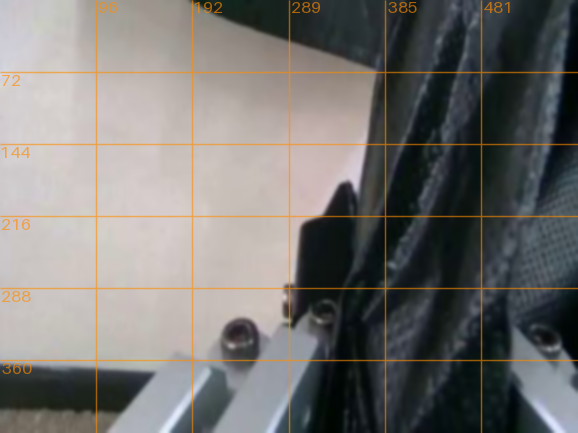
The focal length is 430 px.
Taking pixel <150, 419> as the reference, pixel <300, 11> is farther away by 20.4cm.
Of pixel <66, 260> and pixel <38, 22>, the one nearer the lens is pixel <38, 22>.
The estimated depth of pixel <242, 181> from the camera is 39.3cm.
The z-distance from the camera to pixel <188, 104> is 34.7cm.
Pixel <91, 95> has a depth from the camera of 32.4cm.
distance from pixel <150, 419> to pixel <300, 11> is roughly 24.1cm
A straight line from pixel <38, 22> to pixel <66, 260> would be 16.2cm long.
